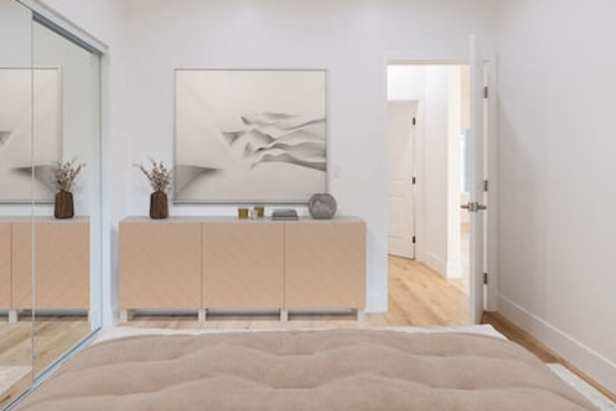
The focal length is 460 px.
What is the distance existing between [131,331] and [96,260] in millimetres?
1785

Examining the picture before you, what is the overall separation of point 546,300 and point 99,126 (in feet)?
11.3

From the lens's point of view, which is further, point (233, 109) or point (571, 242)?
point (233, 109)

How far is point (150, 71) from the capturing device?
3.73 m

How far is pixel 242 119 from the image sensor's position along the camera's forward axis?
3836 millimetres

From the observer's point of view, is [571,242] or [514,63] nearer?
[571,242]

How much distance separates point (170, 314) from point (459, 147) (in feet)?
11.9

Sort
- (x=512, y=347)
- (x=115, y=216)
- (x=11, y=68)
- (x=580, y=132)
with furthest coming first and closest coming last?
1. (x=115, y=216)
2. (x=580, y=132)
3. (x=11, y=68)
4. (x=512, y=347)

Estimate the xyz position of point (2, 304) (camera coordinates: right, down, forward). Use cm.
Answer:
(-152, 49, 218)

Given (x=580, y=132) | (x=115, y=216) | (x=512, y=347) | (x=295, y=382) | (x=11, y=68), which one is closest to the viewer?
(x=295, y=382)

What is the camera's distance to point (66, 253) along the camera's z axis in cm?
282

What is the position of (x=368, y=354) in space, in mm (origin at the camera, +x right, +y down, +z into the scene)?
(173, 436, 1423)

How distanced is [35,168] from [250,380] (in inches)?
73.9

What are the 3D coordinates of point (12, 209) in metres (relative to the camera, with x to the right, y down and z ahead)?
(-1.52, 0.02, 2.23)

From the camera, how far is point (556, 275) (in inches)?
128

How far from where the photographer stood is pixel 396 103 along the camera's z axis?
614 cm

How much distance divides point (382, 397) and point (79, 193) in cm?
252

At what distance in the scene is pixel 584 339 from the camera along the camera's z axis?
2999 mm

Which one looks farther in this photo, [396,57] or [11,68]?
[396,57]

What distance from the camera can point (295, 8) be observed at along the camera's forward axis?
3.79 m

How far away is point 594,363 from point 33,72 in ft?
11.7

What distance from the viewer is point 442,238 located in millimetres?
5322

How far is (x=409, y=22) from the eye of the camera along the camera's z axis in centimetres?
389
